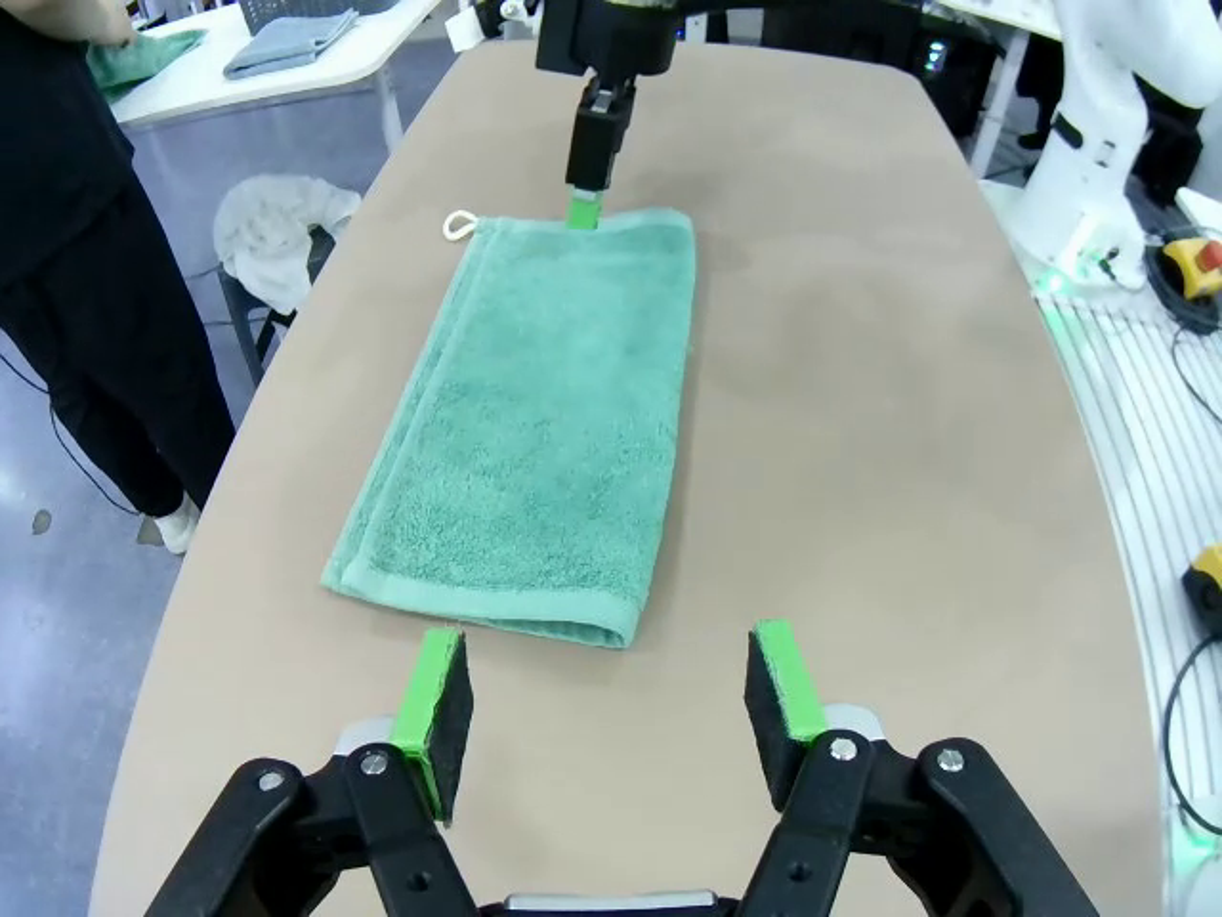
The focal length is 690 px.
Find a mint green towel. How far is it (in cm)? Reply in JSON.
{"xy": [510, 507], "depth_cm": 39.3}
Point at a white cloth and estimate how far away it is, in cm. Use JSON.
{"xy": [264, 220], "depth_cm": 123.8}
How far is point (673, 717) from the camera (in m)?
0.325
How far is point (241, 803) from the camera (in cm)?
8.2
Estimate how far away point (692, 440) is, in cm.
41.9
